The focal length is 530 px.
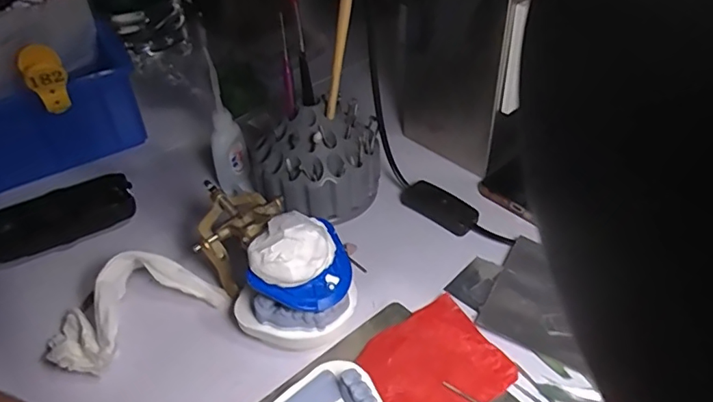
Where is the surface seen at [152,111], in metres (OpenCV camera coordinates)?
(-0.228, -0.099, 0.585)

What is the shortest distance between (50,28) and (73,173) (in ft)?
0.452

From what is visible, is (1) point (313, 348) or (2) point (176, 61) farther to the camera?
(2) point (176, 61)

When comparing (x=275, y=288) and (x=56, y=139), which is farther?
(x=56, y=139)

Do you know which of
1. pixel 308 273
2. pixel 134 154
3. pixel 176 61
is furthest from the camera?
pixel 176 61

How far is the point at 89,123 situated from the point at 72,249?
0.433 ft

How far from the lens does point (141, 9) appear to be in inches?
23.91

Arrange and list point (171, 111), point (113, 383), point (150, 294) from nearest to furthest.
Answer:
1. point (113, 383)
2. point (150, 294)
3. point (171, 111)

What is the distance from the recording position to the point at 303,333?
326 mm

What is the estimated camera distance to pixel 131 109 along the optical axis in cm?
50.9

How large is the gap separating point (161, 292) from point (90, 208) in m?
0.106

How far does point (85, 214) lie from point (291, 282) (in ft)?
0.723

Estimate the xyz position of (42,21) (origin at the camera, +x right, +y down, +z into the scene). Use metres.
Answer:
(-0.279, -0.159, 0.460)

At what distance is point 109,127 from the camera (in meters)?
0.505

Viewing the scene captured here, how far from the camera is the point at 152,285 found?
0.392 meters

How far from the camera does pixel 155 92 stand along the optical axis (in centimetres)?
62.6

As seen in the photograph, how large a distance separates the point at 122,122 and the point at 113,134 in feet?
0.049

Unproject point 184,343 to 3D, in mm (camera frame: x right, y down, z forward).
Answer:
(-117, 96, 355)

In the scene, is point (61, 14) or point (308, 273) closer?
point (308, 273)

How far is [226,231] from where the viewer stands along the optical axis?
1.166 feet

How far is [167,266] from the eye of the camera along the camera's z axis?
0.362 meters

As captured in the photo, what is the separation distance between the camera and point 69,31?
0.485 meters

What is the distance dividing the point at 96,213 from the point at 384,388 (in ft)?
0.901
